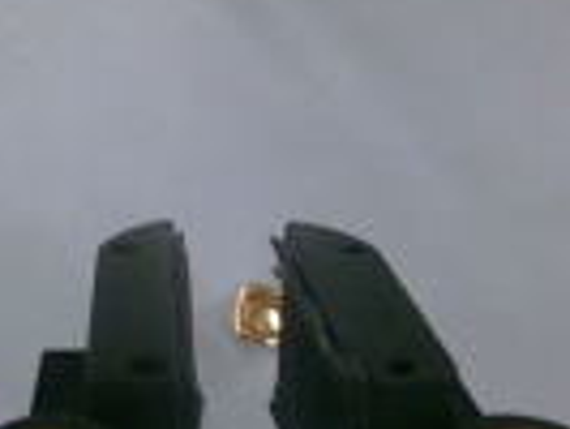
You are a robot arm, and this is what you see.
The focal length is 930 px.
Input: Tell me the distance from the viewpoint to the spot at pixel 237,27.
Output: 15.9 centimetres
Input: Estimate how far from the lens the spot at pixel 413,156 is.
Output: 15.8 centimetres
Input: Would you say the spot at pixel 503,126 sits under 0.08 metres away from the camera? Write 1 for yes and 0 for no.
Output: 0
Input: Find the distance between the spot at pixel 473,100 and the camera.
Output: 16.0 centimetres
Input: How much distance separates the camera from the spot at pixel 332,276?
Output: 9.3 centimetres
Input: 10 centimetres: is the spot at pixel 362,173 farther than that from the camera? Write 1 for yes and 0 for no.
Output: 1
